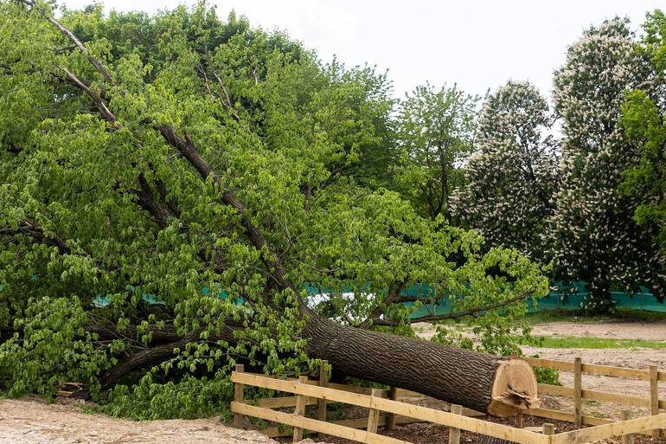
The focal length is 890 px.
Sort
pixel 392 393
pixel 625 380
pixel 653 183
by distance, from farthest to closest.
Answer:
pixel 653 183, pixel 625 380, pixel 392 393

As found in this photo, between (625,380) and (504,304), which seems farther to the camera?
(625,380)

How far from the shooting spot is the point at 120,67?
12.4m

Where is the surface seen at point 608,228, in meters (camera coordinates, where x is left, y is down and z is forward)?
(-10.19, 0.22, 32.62)

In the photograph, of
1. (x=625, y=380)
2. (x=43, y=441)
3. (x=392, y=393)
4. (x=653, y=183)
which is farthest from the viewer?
(x=653, y=183)

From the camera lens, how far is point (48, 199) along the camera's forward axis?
1211cm

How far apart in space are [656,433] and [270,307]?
4.87 meters

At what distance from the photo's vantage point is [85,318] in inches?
425

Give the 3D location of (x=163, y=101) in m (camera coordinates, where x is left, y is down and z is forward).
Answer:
(2.18, -1.54, 11.46)

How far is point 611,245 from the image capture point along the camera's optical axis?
32.6m

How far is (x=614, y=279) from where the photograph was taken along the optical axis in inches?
1269

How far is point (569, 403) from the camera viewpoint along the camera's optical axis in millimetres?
12921

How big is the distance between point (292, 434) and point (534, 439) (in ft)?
13.0

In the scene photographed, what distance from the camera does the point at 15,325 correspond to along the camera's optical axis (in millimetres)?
10515

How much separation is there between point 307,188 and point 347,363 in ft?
16.7

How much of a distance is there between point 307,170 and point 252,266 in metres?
3.92

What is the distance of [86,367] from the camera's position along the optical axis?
10940 millimetres

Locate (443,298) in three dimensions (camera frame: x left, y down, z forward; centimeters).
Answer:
(-160, 111, 1286)

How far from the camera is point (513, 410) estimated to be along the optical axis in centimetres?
936

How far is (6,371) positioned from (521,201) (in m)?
27.4

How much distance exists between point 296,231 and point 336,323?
1444 mm

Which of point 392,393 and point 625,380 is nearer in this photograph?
point 392,393

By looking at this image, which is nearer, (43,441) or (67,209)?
(43,441)
